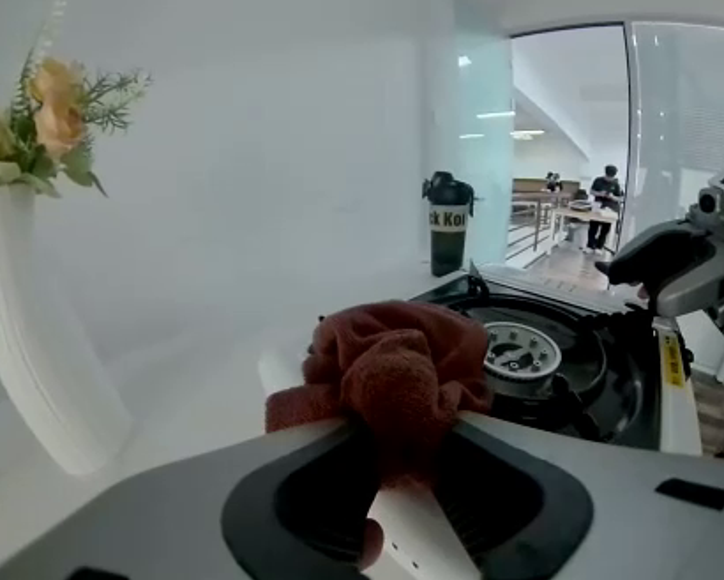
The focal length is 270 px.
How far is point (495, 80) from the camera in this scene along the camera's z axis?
1382 millimetres

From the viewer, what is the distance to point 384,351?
102 millimetres

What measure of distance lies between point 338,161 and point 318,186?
131 mm

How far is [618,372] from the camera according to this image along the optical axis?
13.1cm

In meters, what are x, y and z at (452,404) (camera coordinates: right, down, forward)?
(0.034, 0.044, 0.094)

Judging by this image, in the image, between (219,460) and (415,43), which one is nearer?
(219,460)

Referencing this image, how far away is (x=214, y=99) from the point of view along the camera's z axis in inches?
25.99

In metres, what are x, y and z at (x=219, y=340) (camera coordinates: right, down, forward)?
(-0.211, 0.074, 0.377)

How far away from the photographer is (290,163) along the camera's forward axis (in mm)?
869

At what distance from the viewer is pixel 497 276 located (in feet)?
0.98

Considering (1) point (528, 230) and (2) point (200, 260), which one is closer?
(2) point (200, 260)

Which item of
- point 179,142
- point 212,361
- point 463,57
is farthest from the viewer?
point 463,57

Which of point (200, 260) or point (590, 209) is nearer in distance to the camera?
point (200, 260)

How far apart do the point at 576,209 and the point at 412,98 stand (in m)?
3.49

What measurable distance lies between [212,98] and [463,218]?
2.638 feet

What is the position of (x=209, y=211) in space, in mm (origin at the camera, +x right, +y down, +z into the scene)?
(-473, -235, 760)

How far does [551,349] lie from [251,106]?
3.220 ft

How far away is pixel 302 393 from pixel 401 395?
0.04 m

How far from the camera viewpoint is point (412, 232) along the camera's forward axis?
132.0 centimetres

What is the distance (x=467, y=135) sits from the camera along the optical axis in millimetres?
1365

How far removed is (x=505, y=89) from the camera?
147.4 centimetres

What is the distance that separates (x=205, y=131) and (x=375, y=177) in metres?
0.67

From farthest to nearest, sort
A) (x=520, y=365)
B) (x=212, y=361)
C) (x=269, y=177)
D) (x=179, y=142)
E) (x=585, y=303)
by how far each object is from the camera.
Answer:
(x=269, y=177)
(x=179, y=142)
(x=212, y=361)
(x=585, y=303)
(x=520, y=365)
